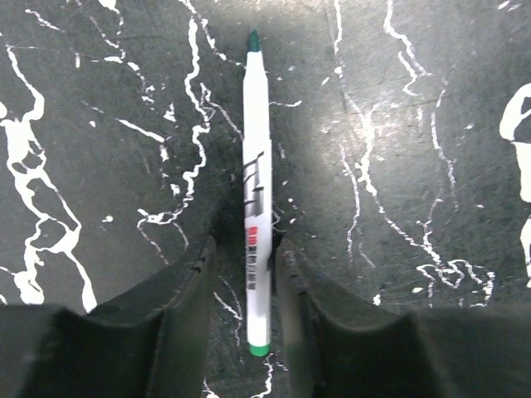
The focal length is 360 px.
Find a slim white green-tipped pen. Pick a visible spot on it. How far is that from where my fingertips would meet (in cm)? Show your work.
Where the fingertips would meet: at (244, 245), depth ≈ 14.9 cm
Slim white green-tipped pen: at (256, 191), depth ≈ 13.3 cm
Forward = object depth - fingertip depth = 13.3 - 14.9 = -1.6 cm
Right of the fingertips ≈ 0.5 cm
Down from the fingertips ≈ -2.2 cm
Total distance = √(forward² + right² + down²) = √((-1.6)² + 0.5² + (-2.2)²) = 2.8 cm
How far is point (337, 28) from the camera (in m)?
0.117
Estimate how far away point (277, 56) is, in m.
0.121
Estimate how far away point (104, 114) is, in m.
0.131
